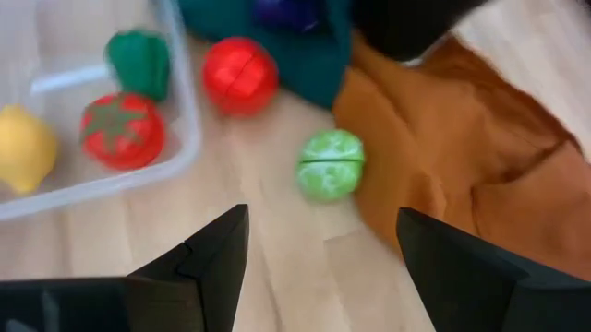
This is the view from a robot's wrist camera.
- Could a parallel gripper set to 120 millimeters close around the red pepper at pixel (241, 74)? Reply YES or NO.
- YES
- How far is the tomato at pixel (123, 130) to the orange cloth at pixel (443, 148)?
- About 232 millimeters
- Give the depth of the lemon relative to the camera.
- About 202 millimeters
